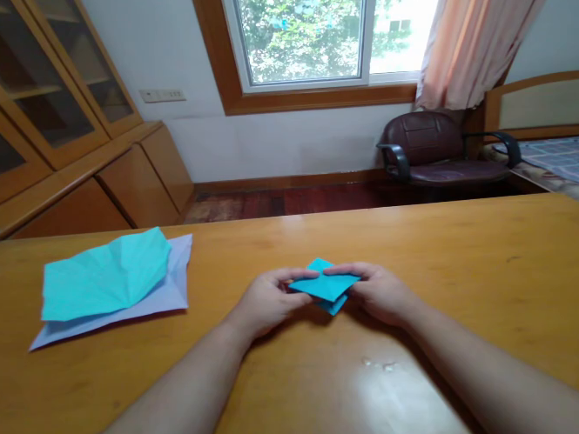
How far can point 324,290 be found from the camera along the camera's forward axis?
369mm

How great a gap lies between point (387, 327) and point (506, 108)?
186.3cm

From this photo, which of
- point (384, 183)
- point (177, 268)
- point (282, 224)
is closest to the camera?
point (177, 268)

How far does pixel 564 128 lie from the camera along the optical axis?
1508 millimetres

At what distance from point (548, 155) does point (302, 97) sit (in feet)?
4.630

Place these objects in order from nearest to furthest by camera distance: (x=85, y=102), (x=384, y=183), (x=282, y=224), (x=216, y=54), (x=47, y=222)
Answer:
(x=282, y=224) → (x=47, y=222) → (x=85, y=102) → (x=216, y=54) → (x=384, y=183)

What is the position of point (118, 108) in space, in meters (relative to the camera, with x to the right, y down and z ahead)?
(-1.030, -0.872, 1.553)

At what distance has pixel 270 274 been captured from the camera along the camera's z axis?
1.272 ft

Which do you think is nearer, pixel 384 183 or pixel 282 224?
pixel 282 224

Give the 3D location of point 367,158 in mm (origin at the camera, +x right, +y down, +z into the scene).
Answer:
(543, -548, 1824)

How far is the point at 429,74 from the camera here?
138.6cm

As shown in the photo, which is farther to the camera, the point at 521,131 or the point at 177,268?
the point at 521,131

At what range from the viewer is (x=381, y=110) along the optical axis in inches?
64.60

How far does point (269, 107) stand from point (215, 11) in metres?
0.630

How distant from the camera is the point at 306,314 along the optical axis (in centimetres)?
42.0

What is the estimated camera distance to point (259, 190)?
6.557ft

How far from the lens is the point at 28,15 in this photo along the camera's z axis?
0.805 metres

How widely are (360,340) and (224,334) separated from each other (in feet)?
0.582

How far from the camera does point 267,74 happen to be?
4.490 meters

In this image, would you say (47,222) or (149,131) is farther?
(149,131)

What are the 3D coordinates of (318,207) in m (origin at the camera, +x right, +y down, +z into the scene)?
(0.193, -0.093, 1.843)

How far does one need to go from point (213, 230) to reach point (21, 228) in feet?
1.892

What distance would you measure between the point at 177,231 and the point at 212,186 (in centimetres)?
147.1
